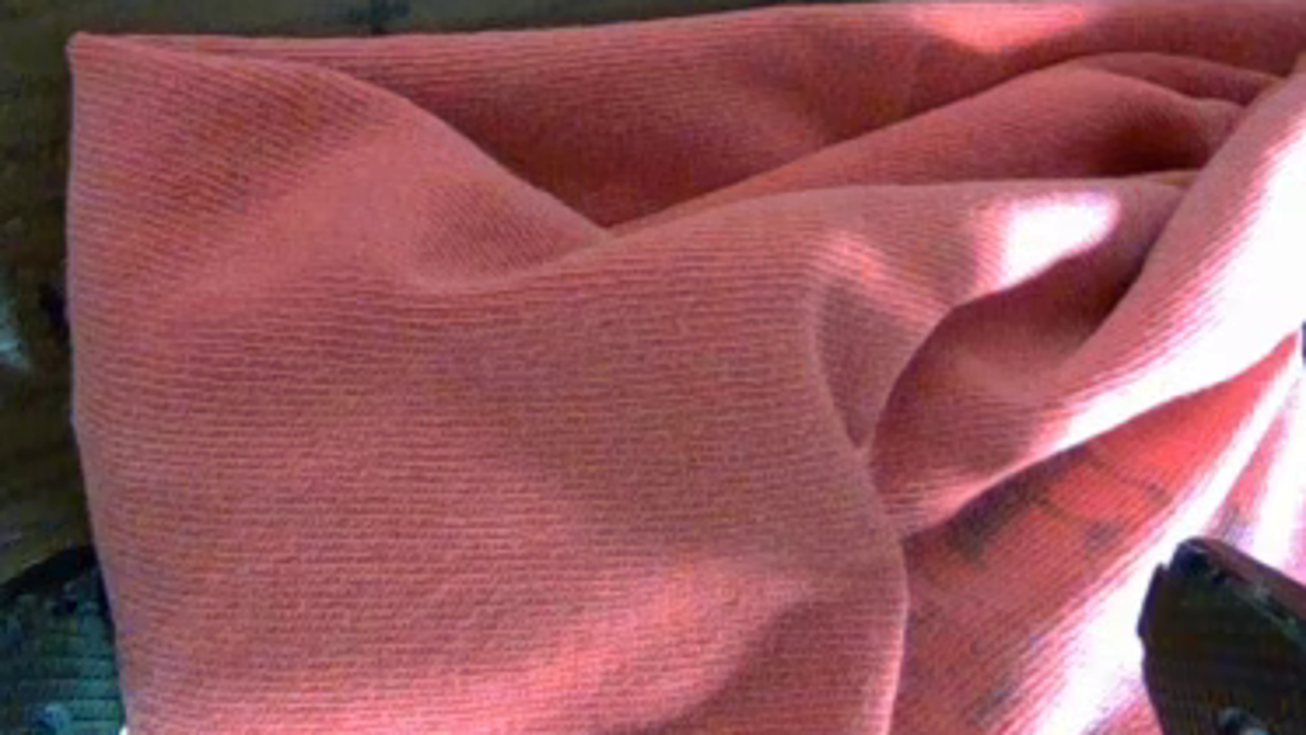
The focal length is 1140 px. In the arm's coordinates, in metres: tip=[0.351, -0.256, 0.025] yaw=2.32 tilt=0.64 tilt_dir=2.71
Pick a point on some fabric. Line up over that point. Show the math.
Fabric: pixel (688, 362)
Spot straight below the gripper: (633, 603)
Error right in the image ≈ 0.008 m
Error up in the image ≈ 0.019 m
Image right, in the arm's axes = (cos(yaw), sin(yaw)) = (cos(2.32), sin(2.32)) = (-0.681, 0.732)
Image up, in the arm's axes = (-sin(yaw), cos(yaw)) = (-0.732, -0.681)
Move = error right × image right + error up × image up = 0.008 × (-0.681, 0.732) + 0.019 × (-0.732, -0.681) = (-0.019, -0.007) m
Goal = tip + move = (0.351, -0.256) + (-0.019, -0.007) = (0.332, -0.263) m
Length of the move = √((-0.019)² + (-0.007)²) = 0.02025 m
Lined up before moving (within 0.02 m)? 0.02025 ≥ 0.02, so no
